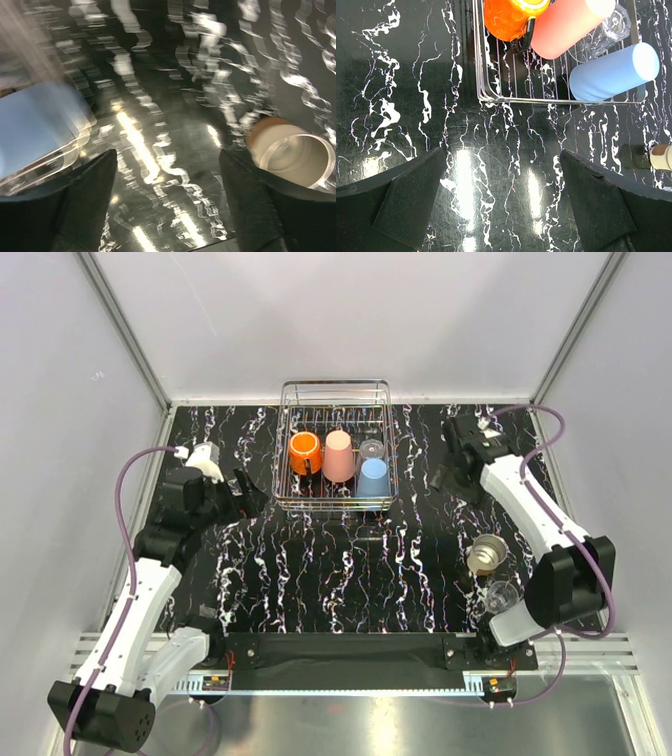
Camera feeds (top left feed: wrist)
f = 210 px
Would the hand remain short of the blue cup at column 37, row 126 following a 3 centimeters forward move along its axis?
Yes.
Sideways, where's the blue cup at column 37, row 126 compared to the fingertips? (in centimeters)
The sideways correction needed to align the end effector with the blue cup at column 37, row 126 is 13.4 centimeters to the left.
